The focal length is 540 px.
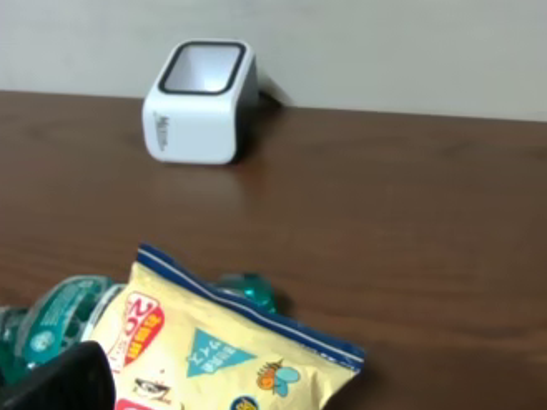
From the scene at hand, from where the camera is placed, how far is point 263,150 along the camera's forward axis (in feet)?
1.787

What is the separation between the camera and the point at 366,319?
13.19 inches

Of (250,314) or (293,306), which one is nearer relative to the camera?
(250,314)

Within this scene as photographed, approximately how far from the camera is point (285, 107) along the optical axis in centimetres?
63.1

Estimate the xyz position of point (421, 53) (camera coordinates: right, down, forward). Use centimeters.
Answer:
(15.6, -16.1, 54.9)

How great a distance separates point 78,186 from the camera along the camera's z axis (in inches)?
20.21

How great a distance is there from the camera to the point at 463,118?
0.570 meters

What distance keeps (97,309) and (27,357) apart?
0.038 meters

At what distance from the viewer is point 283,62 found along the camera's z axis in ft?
1.988

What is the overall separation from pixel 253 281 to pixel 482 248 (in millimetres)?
172

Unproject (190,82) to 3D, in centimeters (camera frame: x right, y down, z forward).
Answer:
(-7.6, -11.7, 53.2)

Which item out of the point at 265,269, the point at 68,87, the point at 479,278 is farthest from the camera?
the point at 68,87

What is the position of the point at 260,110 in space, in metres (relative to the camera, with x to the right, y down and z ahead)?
(-0.013, -0.109, 0.627)

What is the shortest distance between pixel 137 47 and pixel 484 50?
0.394 meters

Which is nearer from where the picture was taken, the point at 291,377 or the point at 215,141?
the point at 291,377

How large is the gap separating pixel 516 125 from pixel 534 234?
20.6 centimetres

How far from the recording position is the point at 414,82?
0.568m

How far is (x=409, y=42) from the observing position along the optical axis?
0.547 meters

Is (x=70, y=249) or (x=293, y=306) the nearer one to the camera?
(x=293, y=306)

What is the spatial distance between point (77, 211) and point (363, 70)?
31.5cm

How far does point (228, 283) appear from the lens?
0.330m

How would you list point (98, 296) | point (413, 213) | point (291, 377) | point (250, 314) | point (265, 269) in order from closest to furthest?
point (291, 377)
point (250, 314)
point (98, 296)
point (265, 269)
point (413, 213)

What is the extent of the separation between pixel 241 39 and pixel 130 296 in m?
0.399
